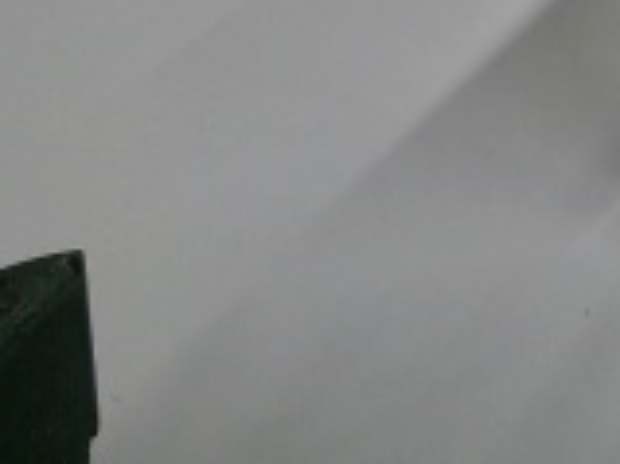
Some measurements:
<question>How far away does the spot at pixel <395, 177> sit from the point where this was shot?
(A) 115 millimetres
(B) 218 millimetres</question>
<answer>(B)</answer>
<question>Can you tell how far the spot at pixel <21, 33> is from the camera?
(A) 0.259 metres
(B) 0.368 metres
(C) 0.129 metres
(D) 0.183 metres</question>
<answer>(A)</answer>
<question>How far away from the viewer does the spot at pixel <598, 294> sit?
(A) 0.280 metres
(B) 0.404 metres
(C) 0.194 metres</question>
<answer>(C)</answer>
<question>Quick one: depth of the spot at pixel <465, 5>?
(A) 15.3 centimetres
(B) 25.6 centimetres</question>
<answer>(B)</answer>
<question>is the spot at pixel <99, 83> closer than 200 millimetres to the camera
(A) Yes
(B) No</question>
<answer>(B)</answer>
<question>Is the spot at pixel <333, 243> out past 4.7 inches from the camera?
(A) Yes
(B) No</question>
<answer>(A)</answer>
